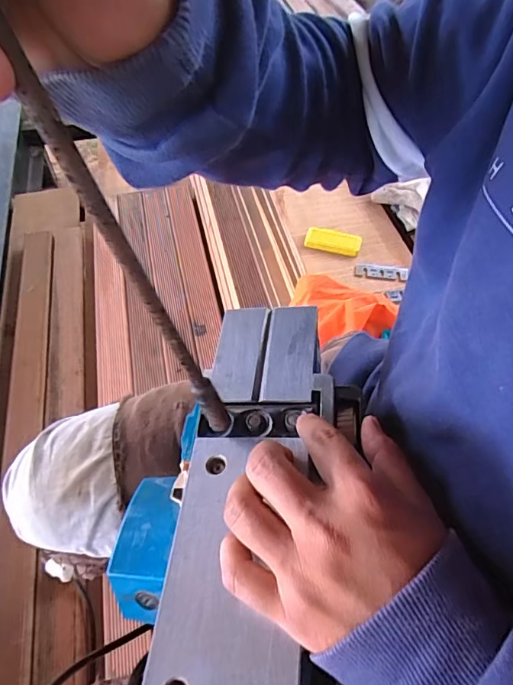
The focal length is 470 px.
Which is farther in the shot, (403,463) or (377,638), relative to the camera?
(403,463)

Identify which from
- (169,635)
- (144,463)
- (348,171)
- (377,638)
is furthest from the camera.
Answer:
(144,463)

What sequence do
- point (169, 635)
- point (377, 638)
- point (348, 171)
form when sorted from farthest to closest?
point (348, 171), point (169, 635), point (377, 638)

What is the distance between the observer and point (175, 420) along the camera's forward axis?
1.284 feet

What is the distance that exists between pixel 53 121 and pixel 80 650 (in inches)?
30.86

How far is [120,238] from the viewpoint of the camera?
0.608 ft

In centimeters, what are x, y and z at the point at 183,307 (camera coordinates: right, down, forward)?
(-15.9, -7.6, 102.3)

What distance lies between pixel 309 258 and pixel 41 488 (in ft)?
1.78

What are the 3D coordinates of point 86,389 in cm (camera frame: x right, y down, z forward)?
(-36.1, 10.0, 99.6)

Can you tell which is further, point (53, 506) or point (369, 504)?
point (53, 506)

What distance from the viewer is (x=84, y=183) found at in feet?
0.54

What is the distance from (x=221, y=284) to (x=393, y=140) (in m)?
0.73

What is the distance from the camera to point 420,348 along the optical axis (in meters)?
0.33

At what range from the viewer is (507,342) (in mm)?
230

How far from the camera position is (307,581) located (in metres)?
0.21

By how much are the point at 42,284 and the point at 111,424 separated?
847 mm

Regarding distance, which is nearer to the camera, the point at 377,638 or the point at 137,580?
the point at 377,638

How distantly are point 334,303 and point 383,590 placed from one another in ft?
1.74

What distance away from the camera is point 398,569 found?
0.670 ft

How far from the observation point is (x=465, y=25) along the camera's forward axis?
251 mm

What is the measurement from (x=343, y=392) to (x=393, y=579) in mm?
129

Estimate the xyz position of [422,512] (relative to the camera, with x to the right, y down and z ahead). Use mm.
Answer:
(79, 81, 223)

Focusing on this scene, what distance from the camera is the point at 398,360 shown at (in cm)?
33.8
